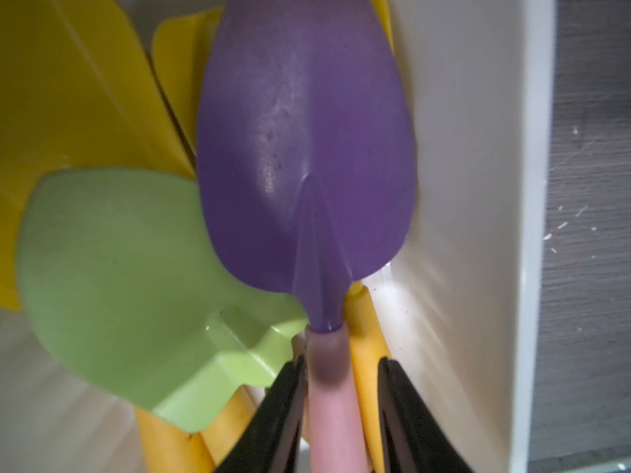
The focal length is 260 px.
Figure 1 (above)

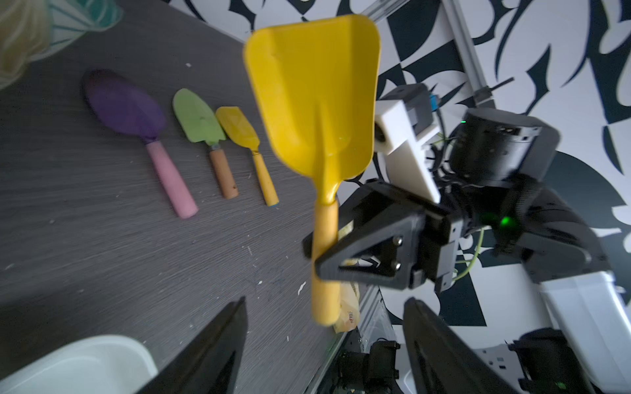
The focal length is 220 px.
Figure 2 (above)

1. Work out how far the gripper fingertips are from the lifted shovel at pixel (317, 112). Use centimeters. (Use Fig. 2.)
10.2
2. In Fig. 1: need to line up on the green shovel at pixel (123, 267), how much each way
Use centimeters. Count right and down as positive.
[-6.0, -4.5]
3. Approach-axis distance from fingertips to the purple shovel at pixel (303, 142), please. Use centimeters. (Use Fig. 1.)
0.9
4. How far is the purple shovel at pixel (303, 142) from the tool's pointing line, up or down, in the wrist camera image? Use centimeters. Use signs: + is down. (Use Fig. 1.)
-7.6
